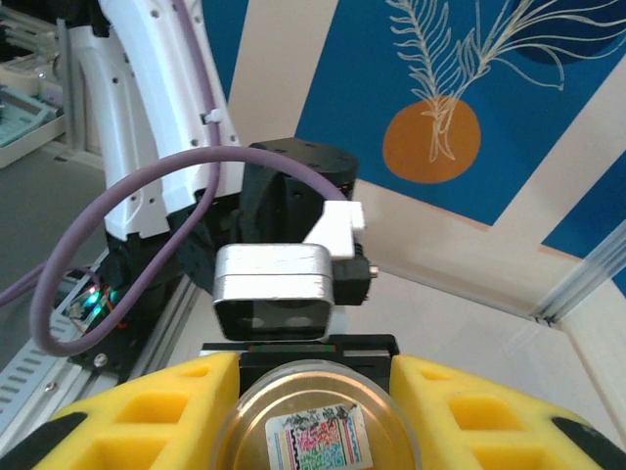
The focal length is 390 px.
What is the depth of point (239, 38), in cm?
57.9
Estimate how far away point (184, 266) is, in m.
0.282
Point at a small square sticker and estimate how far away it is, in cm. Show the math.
Location: (325, 438)
Edges: (268, 449), (365, 435)
Apparent size = √((365 − 268)² + (449 − 435)²) = 98 px
Physical size ≈ 2.0 cm
Depth = focal length × physical size ÷ apparent size = 390 × 2.0 ÷ 98 = 8.0 cm
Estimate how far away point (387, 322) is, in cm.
63.5
